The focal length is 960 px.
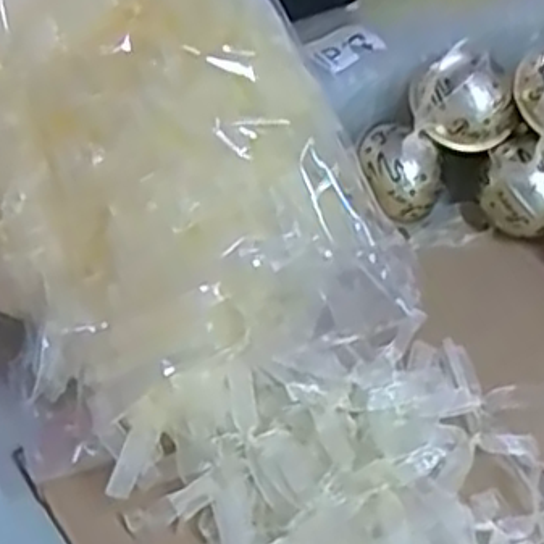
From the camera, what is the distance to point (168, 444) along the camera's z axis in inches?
16.61

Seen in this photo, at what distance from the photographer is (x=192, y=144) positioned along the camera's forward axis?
16.11 inches

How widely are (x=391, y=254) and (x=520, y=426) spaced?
0.376 ft

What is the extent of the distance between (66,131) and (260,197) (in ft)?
0.292

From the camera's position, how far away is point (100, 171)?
40.4 cm

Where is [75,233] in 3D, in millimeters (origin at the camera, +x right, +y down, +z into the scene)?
(-82, -16, 398)

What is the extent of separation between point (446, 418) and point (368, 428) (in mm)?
39

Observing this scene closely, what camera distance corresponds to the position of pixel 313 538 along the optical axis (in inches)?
15.92

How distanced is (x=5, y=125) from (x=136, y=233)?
0.272 feet

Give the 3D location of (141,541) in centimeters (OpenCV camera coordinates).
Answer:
(-5.6, 11.5, 41.1)

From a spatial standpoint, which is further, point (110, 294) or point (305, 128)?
point (305, 128)

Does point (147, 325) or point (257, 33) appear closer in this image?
point (147, 325)

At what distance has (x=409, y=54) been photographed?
56.2 centimetres

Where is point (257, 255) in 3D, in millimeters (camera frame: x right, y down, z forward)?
(-6, -6, 375)

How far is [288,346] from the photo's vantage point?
0.441m

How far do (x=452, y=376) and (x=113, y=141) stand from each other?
0.652ft

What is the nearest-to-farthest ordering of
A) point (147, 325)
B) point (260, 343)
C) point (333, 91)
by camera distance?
point (147, 325) < point (260, 343) < point (333, 91)

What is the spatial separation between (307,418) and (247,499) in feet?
0.158

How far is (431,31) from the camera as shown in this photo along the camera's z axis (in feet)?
1.897

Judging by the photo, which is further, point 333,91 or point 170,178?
point 333,91

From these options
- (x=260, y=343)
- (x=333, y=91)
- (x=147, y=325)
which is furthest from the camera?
(x=333, y=91)

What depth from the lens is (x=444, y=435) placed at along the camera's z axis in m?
0.446

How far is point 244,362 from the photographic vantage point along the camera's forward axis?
0.434 metres
